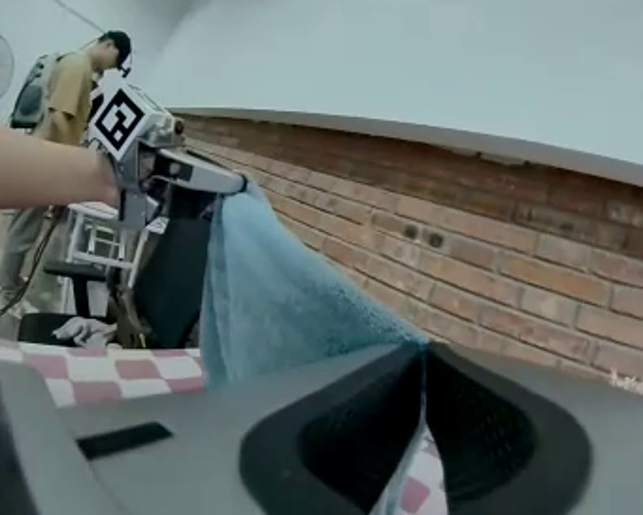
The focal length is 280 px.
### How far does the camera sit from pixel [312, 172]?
approximately 958 millimetres

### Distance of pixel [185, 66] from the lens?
approximately 1981 millimetres

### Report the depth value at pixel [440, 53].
approximately 534 millimetres

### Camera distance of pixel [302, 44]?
approximately 933 millimetres

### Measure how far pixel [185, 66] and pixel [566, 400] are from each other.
approximately 2690 millimetres

